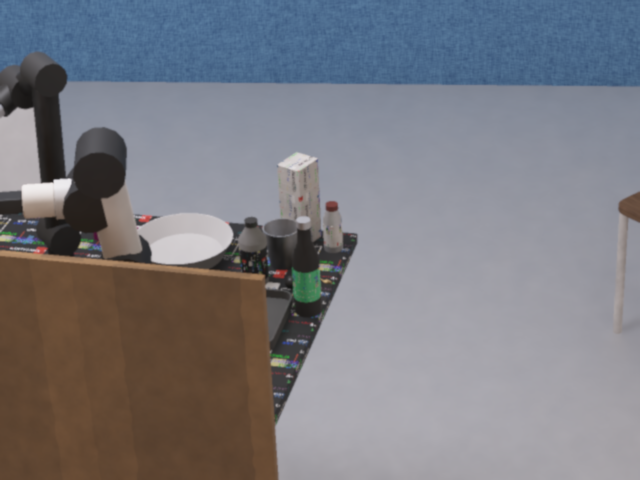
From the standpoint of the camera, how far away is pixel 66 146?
649.9 centimetres

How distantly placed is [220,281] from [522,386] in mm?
2040

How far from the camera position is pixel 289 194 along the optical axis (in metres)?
3.829

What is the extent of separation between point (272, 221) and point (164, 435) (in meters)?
0.679

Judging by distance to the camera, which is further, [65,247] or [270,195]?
[270,195]

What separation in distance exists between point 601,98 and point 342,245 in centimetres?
306.6

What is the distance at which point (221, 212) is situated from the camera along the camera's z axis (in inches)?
235.29

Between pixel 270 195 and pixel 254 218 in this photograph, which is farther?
pixel 270 195

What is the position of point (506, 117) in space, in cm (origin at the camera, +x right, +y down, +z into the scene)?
(74.5, -49.0, 656.0)

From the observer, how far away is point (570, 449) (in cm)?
467.6

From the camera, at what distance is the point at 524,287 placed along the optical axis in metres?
5.442

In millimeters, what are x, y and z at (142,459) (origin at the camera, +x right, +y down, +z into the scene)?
(-366, 453, 3384)

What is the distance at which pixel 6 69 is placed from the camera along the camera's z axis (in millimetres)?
3641

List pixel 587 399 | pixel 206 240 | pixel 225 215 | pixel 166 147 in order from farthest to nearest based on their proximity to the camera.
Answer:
1. pixel 166 147
2. pixel 225 215
3. pixel 587 399
4. pixel 206 240

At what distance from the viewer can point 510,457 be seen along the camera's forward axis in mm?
4656

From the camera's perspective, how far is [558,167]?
20.243 ft

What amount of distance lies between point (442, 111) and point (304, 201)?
9.456ft
